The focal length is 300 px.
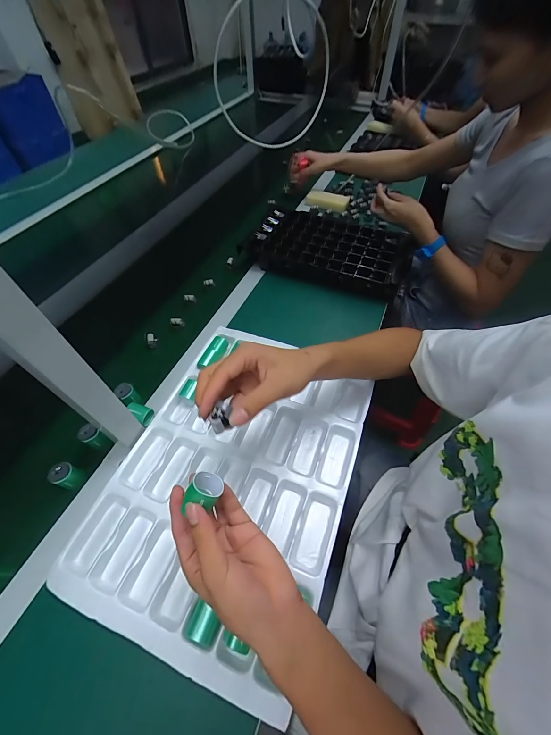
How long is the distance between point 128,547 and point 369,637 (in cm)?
34.0

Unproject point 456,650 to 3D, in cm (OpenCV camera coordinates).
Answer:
(13.4, 20.9, 21.9)

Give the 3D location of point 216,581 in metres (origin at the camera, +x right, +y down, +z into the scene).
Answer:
(-0.048, 0.175, 0.242)

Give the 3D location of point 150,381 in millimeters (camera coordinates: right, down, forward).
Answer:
(-322, 37, 765)

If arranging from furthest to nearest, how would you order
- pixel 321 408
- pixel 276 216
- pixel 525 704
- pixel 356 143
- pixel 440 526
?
pixel 356 143, pixel 276 216, pixel 321 408, pixel 440 526, pixel 525 704

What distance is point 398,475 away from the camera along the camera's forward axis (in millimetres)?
548

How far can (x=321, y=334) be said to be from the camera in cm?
72.5

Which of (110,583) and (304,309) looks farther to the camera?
(304,309)

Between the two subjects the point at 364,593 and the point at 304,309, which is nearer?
the point at 364,593

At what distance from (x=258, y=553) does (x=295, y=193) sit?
1.018m

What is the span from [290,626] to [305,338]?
0.567 m

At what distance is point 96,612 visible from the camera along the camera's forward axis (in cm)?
33.7

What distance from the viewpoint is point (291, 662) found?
24.1 cm

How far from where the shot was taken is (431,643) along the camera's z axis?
240 millimetres

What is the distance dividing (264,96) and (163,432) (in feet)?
6.357

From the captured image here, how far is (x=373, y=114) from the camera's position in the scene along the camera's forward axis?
1331 mm

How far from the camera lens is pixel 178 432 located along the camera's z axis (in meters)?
0.464

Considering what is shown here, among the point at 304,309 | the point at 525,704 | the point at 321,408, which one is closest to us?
the point at 525,704

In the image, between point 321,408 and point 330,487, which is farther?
point 321,408

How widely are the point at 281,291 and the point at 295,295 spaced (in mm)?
33

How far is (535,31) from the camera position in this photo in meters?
0.406

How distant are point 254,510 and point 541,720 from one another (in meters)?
0.309

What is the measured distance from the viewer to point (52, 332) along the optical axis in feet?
0.935
